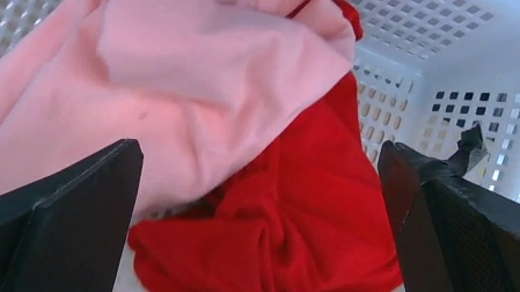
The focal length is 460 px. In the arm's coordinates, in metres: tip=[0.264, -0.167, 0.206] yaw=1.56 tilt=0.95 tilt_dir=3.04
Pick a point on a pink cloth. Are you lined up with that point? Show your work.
Pink cloth: at (174, 66)
Going straight down, the gripper lands at: (239, 146)
Offset right in the image ~ -0.033 m
Offset up in the image ~ 0.038 m
Image right, in the arm's axes = (cos(yaw), sin(yaw)) = (cos(1.56), sin(1.56)) = (0.011, 1.000)
Image up, in the arm's axes = (-sin(yaw), cos(yaw)) = (-1.000, 0.011)
Move = offset right * image right + offset up * image up = -0.033 * (0.011, 1.000) + 0.038 * (-1.000, 0.011) = (-0.038, -0.033) m
New position = tip + move = (0.264, -0.167) + (-0.038, -0.033) = (0.226, -0.200) m
Length of the move = sqrt((-0.038)**2 + (-0.033)**2) = 0.050 m
Lined up (within 0.02 m)? 0.050 >= 0.02, so no
